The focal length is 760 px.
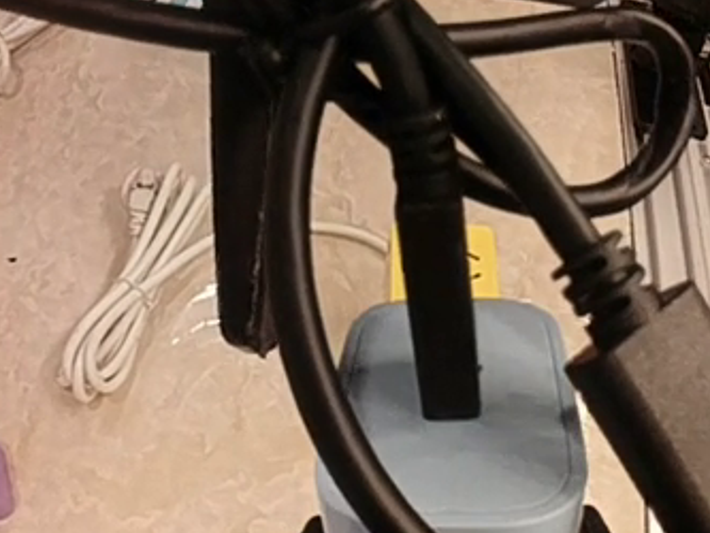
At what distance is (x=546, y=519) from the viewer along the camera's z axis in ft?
0.209

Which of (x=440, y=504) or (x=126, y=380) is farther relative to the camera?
(x=126, y=380)

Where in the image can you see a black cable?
(395, 148)

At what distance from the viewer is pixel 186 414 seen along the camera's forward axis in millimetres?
444

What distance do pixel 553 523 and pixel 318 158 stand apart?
518 mm

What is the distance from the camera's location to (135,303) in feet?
1.482

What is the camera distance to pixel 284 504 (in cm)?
41.8

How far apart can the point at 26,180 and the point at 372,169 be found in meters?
0.265

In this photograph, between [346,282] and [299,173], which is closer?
[299,173]

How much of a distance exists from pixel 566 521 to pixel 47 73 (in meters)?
0.635

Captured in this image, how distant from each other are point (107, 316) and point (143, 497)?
0.108m

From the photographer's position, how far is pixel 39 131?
563mm

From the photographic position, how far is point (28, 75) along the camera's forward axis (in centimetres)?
59.6

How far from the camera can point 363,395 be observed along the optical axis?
0.076 metres

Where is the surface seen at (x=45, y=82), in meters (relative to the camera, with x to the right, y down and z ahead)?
(-0.267, -0.149, 0.595)

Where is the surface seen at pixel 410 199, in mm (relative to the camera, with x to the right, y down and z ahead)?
(5, -6, 67)

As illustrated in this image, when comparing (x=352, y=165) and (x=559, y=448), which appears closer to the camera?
(x=559, y=448)

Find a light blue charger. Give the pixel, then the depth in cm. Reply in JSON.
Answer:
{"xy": [448, 478], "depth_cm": 6.8}

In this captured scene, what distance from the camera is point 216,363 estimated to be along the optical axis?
0.466 metres
